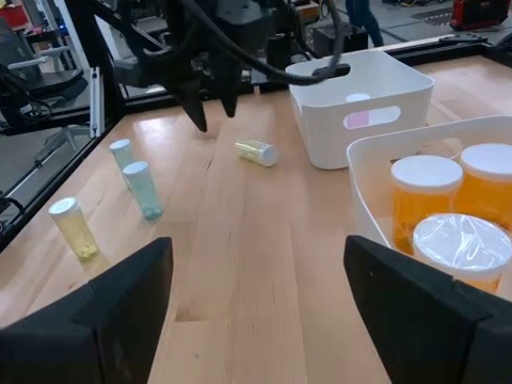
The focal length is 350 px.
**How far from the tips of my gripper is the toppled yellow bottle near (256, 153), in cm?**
Distance is 34.4 cm.

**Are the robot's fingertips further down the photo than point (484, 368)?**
No.

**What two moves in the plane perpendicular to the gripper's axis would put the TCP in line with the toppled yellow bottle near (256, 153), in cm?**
You'd move 1.8 cm to the right and 5.2 cm down.

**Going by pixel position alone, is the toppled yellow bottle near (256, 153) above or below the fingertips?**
The toppled yellow bottle near (256, 153) appears above the fingertips in the photo.

